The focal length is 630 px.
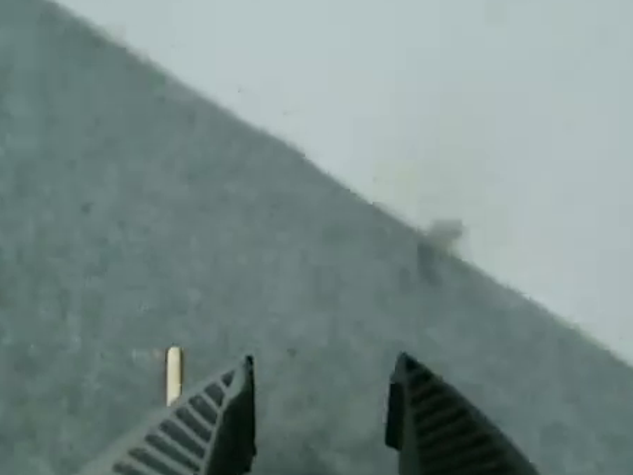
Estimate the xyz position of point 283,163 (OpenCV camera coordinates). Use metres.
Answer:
(-0.021, -0.046, 0.399)

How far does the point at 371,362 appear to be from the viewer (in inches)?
12.92

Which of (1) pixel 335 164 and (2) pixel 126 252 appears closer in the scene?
(2) pixel 126 252

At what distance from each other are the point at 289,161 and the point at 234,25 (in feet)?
0.280

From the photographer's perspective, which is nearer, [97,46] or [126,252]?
[126,252]

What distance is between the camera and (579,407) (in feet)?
1.215

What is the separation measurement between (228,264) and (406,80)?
0.485 feet

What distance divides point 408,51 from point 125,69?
171mm

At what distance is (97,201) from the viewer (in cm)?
32.1

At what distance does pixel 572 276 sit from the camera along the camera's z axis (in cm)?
40.8

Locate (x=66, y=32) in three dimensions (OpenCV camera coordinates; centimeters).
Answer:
(-15.1, -12.3, 39.4)

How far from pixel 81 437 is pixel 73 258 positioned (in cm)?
8.6

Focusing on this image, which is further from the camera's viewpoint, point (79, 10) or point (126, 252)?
point (79, 10)

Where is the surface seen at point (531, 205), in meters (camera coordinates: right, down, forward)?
(0.133, -0.020, 0.391)

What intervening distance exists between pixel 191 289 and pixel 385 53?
17.2 centimetres

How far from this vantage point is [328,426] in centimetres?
29.4

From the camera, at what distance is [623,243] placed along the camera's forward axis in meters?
0.385

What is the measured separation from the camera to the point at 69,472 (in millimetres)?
236

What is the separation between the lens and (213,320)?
0.999ft

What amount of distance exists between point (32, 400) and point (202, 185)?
0.497 ft

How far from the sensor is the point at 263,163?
15.41 inches
